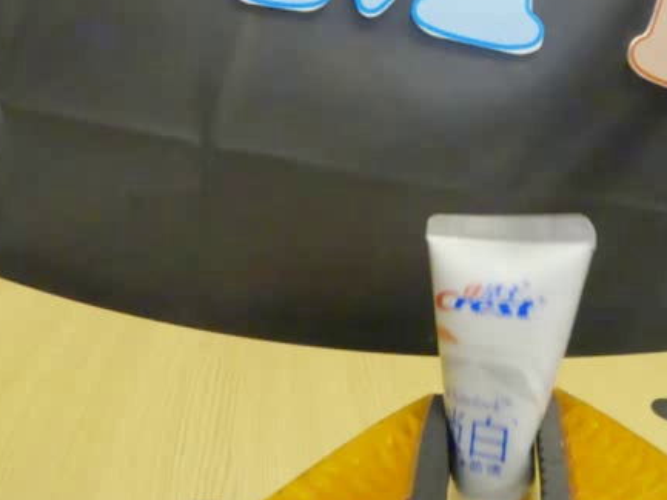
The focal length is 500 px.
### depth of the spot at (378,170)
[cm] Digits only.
61.1

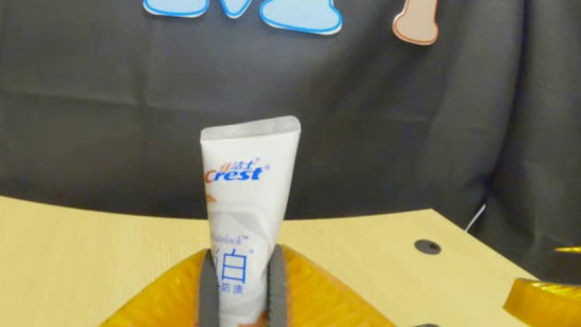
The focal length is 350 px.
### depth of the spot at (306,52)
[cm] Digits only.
67.9

